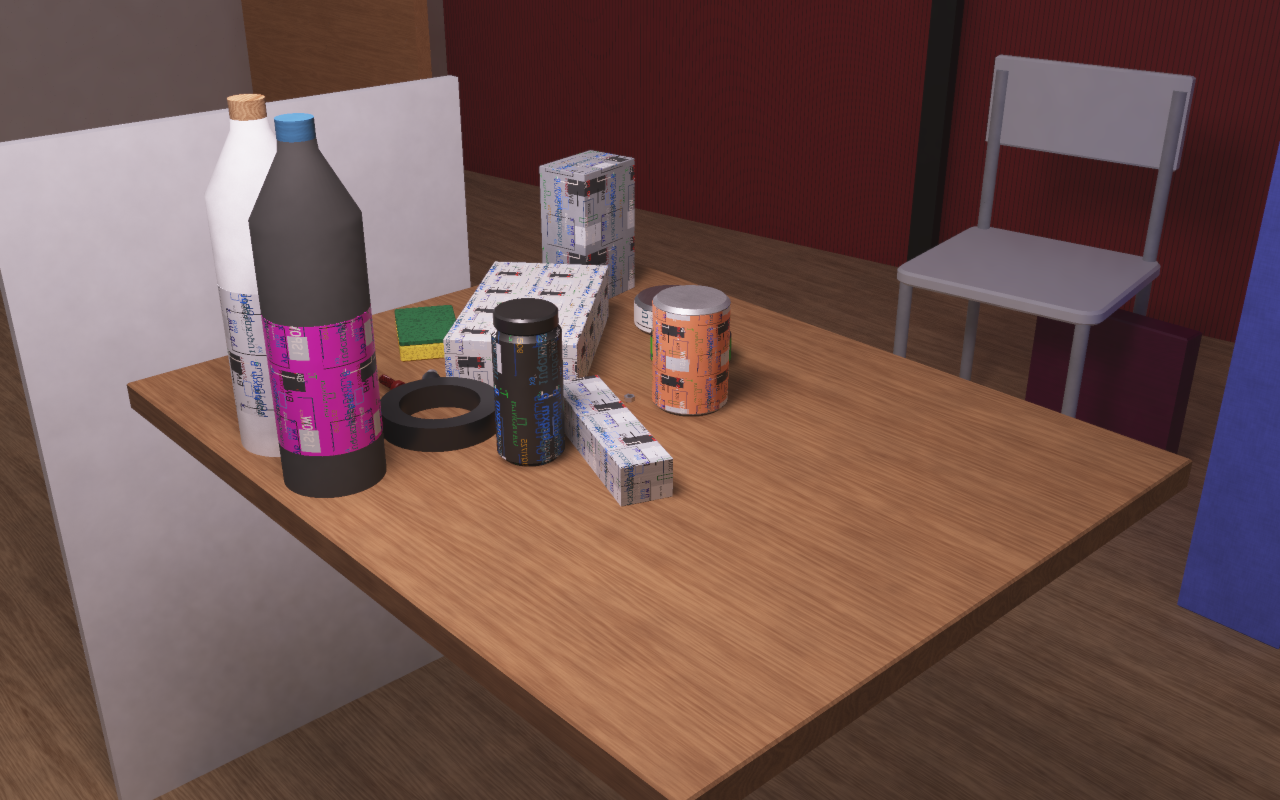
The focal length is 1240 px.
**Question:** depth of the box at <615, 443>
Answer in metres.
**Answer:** around 1.052 m

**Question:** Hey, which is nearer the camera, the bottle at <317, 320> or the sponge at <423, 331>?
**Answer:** the bottle

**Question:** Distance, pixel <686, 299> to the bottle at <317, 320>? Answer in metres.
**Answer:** around 0.354 m

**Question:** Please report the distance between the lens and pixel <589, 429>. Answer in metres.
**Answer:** around 1.078 m

